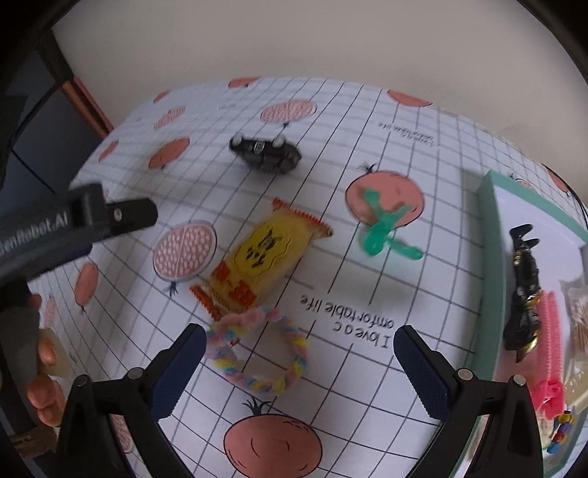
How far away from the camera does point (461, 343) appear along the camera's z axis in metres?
0.12

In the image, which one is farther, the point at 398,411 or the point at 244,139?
the point at 244,139

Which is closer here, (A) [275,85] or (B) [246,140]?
(B) [246,140]

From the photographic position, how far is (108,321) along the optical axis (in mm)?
171

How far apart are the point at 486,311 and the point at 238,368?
0.605ft

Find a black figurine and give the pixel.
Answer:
(524, 291)

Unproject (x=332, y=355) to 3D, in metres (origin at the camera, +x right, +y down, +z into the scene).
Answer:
(0.023, 0.062, 0.137)

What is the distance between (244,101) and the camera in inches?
11.06

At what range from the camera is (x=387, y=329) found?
0.14 meters

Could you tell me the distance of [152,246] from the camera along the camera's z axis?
0.642 feet

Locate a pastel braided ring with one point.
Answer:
(263,353)

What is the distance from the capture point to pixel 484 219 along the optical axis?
0.15 metres

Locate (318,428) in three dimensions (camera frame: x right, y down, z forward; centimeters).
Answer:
(1.3, 11.1, 11.8)

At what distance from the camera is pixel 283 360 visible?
140 mm

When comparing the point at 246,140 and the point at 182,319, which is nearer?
the point at 182,319

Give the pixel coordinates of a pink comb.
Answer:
(549, 331)

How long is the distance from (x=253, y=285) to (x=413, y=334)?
95 mm

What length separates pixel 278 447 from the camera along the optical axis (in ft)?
0.38

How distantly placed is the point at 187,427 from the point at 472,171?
0.36m

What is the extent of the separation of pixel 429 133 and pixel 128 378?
1.066 ft
